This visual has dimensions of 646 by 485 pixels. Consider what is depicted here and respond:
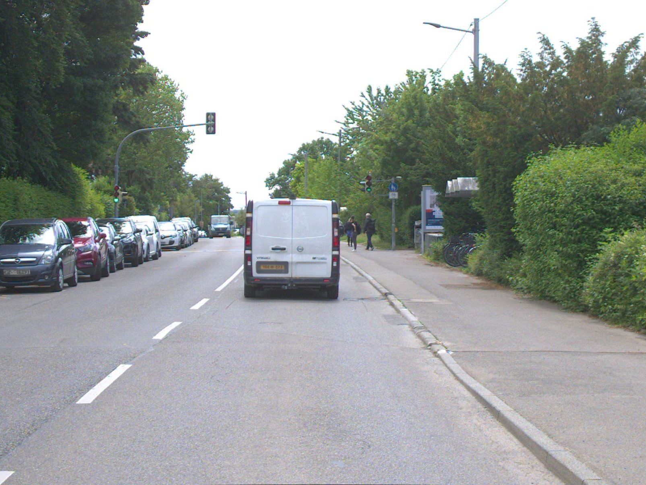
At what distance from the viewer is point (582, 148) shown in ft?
92.2

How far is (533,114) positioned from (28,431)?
23.5 m

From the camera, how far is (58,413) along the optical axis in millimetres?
10852

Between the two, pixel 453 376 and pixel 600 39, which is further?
pixel 600 39

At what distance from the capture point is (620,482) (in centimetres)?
773

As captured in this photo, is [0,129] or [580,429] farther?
[0,129]

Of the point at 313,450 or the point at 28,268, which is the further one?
the point at 28,268

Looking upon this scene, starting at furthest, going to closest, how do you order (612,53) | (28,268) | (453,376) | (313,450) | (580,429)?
(612,53)
(28,268)
(453,376)
(580,429)
(313,450)

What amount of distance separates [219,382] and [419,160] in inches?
2211

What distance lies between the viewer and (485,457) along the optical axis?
909cm

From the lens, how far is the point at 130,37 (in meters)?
59.8

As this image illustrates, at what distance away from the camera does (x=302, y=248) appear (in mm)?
25646

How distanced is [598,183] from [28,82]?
104 feet

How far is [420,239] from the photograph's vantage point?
2711 inches

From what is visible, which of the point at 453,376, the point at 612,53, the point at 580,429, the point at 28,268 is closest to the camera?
the point at 580,429

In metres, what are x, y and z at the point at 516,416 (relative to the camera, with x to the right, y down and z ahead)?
(1.48, 1.32, 10.60)

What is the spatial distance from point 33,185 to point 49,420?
3779 centimetres

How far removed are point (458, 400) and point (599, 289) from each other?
1043cm

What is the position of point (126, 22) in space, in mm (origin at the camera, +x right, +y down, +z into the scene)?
(-7686, -8582, 54171)

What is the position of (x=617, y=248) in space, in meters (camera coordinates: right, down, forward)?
(4.87, 0.10, 22.93)

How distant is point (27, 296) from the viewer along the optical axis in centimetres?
2822

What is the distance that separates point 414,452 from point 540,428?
3.82ft

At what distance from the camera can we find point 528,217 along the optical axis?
89.3ft
